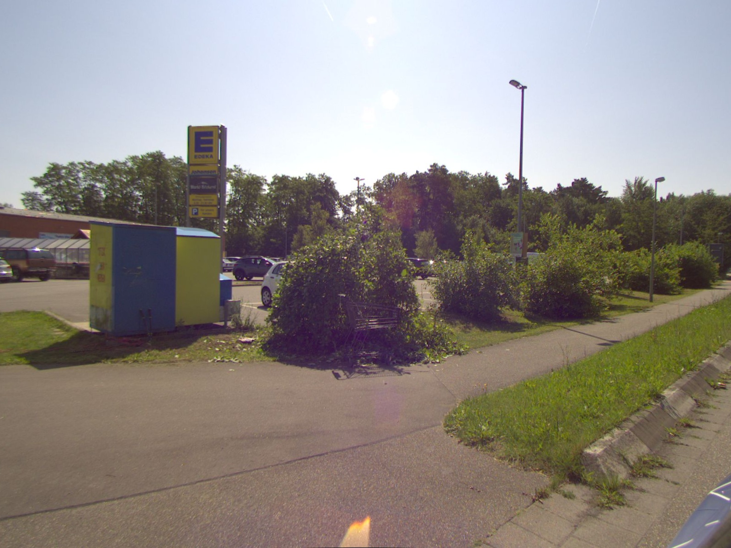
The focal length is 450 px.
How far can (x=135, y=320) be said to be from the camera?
850cm

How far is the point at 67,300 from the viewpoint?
48.4ft

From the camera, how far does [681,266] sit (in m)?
39.7

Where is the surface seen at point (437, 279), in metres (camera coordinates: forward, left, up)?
(13.96, -2.22, -0.17)

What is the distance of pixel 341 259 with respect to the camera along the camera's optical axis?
9.18 m

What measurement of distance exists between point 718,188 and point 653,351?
90.5 m

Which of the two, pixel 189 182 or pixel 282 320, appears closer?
pixel 282 320

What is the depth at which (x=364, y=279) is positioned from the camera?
9.42 meters

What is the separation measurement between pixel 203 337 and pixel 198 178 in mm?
16352

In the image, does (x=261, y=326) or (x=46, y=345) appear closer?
(x=46, y=345)

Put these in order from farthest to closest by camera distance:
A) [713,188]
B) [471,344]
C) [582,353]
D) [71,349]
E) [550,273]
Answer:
[713,188] > [550,273] > [471,344] > [582,353] > [71,349]

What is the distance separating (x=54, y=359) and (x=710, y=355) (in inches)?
399

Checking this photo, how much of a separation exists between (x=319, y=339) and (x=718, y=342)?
7239 millimetres

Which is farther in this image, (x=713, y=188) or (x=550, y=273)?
(x=713, y=188)

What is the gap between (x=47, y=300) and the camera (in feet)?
47.5

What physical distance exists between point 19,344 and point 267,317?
4338mm

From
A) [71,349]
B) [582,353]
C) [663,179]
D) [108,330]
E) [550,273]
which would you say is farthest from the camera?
[663,179]

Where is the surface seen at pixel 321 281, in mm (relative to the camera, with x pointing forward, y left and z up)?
(8387, 816, -135)

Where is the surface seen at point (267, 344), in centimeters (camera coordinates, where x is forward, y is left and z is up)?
(837, 180, -125)

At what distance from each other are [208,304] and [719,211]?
280ft

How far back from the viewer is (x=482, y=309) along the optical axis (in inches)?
539

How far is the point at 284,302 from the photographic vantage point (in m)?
8.95

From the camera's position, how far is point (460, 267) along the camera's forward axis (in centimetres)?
1383
